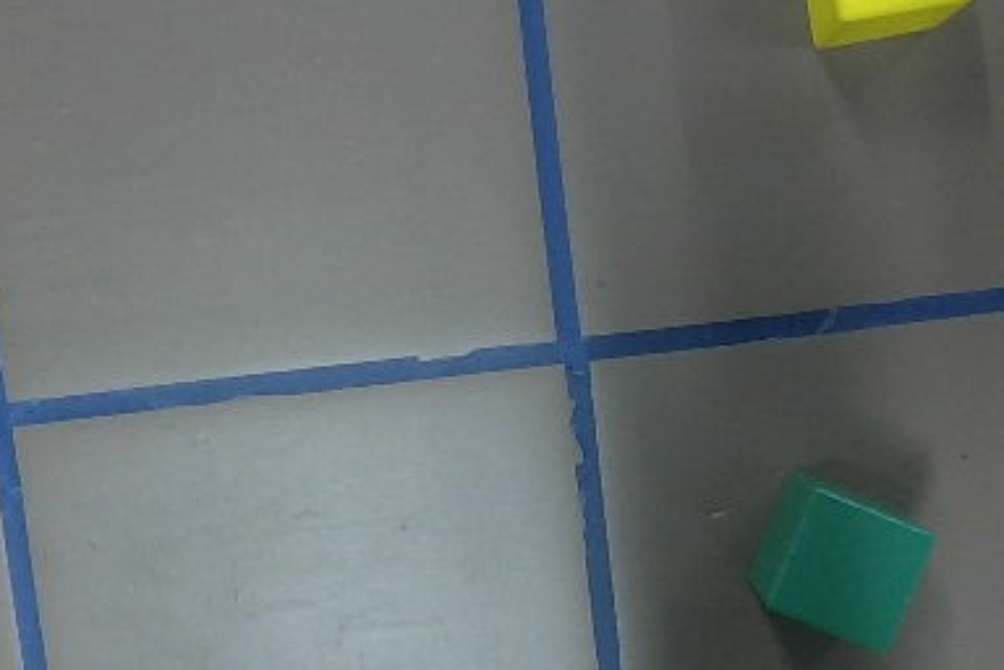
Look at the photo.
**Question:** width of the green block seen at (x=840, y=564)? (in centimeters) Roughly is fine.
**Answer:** approximately 6 cm

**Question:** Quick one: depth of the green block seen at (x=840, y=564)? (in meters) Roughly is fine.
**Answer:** approximately 0.46 m

